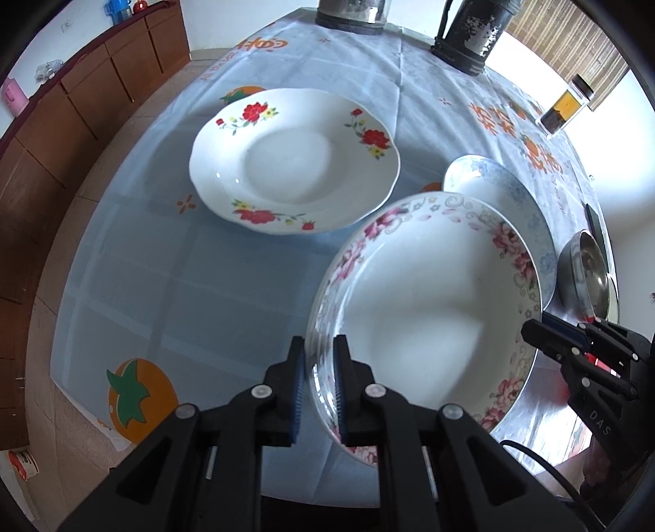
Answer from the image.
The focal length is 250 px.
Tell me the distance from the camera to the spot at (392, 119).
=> 248 mm
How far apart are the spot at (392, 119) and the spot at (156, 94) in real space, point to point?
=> 2156 mm
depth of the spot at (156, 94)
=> 1254 mm
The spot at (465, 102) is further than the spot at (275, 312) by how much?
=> 112 mm
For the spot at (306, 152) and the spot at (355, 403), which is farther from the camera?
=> the spot at (306, 152)
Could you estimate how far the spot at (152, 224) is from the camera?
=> 183 mm
